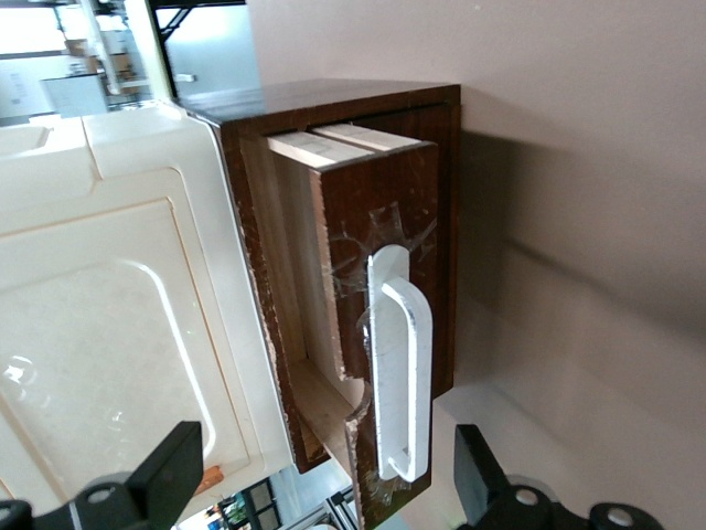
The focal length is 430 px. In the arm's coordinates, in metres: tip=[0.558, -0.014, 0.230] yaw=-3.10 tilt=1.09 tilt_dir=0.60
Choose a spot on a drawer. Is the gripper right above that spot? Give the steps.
Drawer: at (342, 192)
Spot straight below the gripper: (657, 230)
Error right in the picture ≈ -0.090 m
Error up in the picture ≈ 0.035 m
Picture right, in the arm's axes = (cos(yaw), sin(yaw)) = (cos(-3.10), sin(-3.10)) = (-0.999, -0.042)
Picture up, in the arm's axes = (-sin(yaw), cos(yaw)) = (0.042, -0.999)
Move = error right × picture right + error up × picture up = -0.090 × (-0.999, -0.042) + 0.035 × (0.042, -0.999) = (0.091, -0.031) m
Goal = tip + move = (0.558, -0.014) + (0.091, -0.031) = (0.649, -0.045) m
Length of the move = √(0.091² + (-0.031)²) = 0.096 m
Lined up (within 0.02 m)? 0.096 ≥ 0.02, so no
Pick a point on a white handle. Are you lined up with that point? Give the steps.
White handle: at (400, 311)
Spot straight below the gripper: (657, 230)
Error right in the picture ≈ -0.065 m
Error up in the picture ≈ -0.045 m
Picture right, in the arm's axes = (cos(yaw), sin(yaw)) = (cos(-3.10), sin(-3.10)) = (-0.999, -0.042)
Picture up, in the arm's axes = (-sin(yaw), cos(yaw)) = (0.042, -0.999)
Move = error right × picture right + error up × picture up = -0.065 × (-0.999, -0.042) + (-0.045) × (0.042, -0.999) = (0.063, 0.048) m
Goal = tip + move = (0.558, -0.014) + (0.063, 0.048) = (0.621, 0.034) m
Length of the move = √(0.063² + 0.048²) = 0.079 m
Lined up (within 0.02 m)? 0.079 ≥ 0.02, so no
